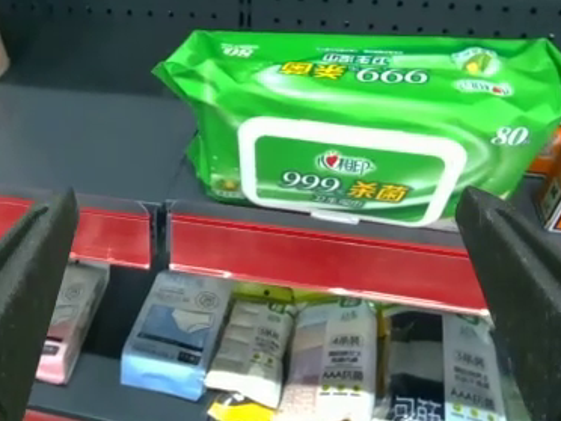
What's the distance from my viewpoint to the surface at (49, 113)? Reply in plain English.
16.4 inches.
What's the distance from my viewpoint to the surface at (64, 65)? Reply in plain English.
18.9 inches.
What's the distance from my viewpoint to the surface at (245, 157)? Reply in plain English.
11.0 inches.
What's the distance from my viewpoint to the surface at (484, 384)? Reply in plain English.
23.8 inches.
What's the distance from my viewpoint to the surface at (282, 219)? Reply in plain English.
12.5 inches.
